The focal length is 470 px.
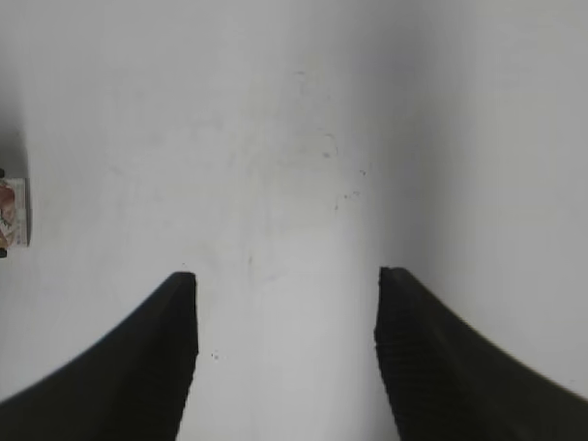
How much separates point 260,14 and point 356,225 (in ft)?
0.55

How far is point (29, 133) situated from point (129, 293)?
14.3cm

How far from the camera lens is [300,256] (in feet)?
1.16

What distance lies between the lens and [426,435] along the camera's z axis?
88mm

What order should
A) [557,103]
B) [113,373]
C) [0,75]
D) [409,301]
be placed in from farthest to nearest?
[0,75], [557,103], [409,301], [113,373]

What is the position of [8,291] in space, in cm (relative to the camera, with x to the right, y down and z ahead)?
(-22.5, 5.6, 37.7)

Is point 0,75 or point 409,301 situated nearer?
point 409,301

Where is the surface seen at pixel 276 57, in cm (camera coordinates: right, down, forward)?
(-1.3, -11.8, 34.0)

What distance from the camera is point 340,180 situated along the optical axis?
13.54 inches

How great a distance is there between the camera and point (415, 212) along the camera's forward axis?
341 mm

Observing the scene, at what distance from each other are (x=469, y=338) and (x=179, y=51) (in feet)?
1.05

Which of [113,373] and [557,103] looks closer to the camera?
[113,373]

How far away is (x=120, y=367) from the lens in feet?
0.25

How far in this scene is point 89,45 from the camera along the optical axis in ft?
1.15

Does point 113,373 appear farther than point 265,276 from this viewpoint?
No

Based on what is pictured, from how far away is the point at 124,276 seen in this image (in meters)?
0.37

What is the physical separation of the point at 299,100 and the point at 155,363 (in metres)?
0.28

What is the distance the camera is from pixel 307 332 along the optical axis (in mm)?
358

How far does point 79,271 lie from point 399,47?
291mm

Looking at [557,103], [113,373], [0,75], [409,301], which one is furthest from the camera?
[0,75]

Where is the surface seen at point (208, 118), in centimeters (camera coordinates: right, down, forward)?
(-6.3, -7.5, 34.9)

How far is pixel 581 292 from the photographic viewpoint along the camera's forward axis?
13.21 inches

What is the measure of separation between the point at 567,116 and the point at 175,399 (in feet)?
1.07
